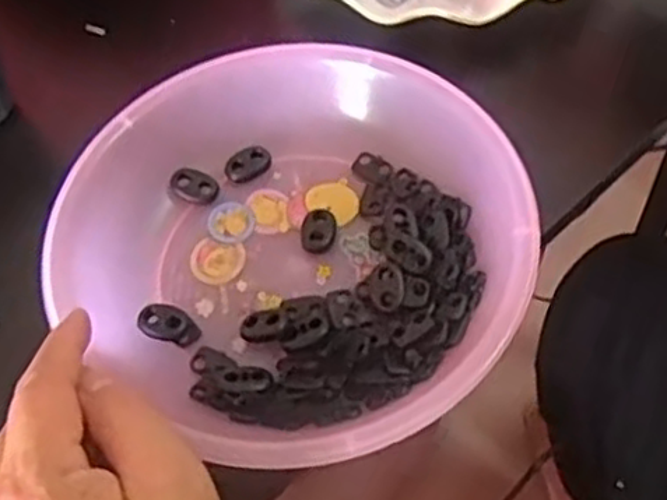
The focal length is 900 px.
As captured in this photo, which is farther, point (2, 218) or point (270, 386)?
point (2, 218)

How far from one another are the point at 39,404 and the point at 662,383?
385mm

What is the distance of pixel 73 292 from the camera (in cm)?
36.0

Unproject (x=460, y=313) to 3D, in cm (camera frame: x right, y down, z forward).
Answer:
(5.0, 2.5, 35.6)

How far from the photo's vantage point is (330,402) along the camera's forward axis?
353 mm

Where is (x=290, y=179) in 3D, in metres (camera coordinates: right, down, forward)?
(-0.020, -0.033, 0.421)

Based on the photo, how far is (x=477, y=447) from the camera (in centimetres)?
104.4

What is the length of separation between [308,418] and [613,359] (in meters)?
0.31

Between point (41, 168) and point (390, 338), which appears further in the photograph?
point (41, 168)

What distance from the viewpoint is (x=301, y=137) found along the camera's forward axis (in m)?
0.42

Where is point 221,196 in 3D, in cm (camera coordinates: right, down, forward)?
(-5.1, -2.5, 41.3)

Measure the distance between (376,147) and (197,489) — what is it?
185 mm

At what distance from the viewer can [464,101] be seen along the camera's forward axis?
38.8 cm

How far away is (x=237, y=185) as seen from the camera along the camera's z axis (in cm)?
41.5

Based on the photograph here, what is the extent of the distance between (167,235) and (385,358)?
0.12m

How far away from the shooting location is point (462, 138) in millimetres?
388

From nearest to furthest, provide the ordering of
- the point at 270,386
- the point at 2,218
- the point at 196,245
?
1. the point at 270,386
2. the point at 196,245
3. the point at 2,218

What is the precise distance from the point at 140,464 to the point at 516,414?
0.83 metres

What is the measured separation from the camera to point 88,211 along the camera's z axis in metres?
0.38

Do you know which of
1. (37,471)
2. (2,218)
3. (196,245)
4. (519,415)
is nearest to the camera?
(37,471)

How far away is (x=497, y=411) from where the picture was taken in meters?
1.06

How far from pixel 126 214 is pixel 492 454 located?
749 millimetres

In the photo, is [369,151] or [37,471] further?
[369,151]
